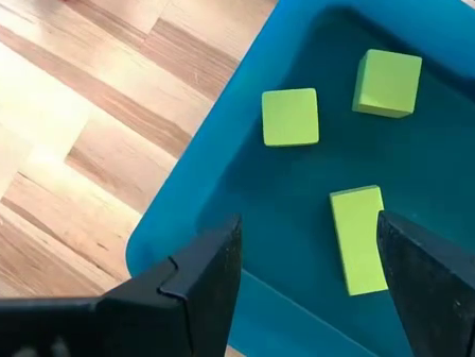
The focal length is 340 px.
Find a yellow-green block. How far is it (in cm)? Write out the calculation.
Location: (355, 203)
Edges: (354, 189), (372, 291)
Span in the image = sqrt((372 - 354)^2 + (291 - 189)^2) = 104 px
Physical span: about 6.0 cm
Distance from the camera = focal length * physical span / span in the image = 340 * 6.0 / 104 = 19.6 cm
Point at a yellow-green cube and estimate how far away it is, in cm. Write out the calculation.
Location: (289, 105)
Edges: (288, 90), (291, 144)
Span in the image = sqrt((291 - 288)^2 + (144 - 90)^2) = 54 px
Physical span: about 2.9 cm
Distance from the camera = focal length * physical span / span in the image = 340 * 2.9 / 54 = 18.3 cm
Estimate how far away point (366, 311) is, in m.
0.221
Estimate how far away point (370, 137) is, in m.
0.216
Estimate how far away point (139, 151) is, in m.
0.226
